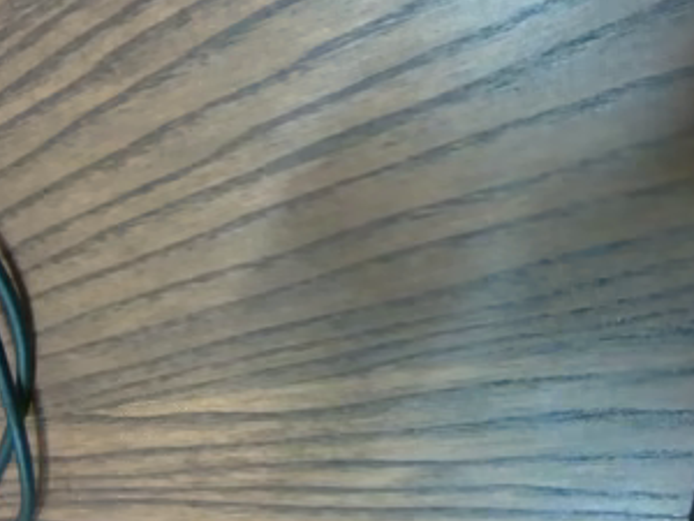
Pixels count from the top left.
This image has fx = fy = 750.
1. The point at column 294, row 31 is how far from the camera (inches)?
5.9 inches
2. Would the point at column 521, row 422 be farther from the viewpoint than the point at column 246, row 466? (yes/no)
no
3. What is the distance between the camera and the point at column 278, row 390 (inches)?
7.2 inches
4. Depth of the point at column 530, row 209 from the viewer (inches)?
5.7 inches
5. Work out how far the point at column 584, row 406 is from the camera's viewpoint. Report lengths in inches.
6.1 inches
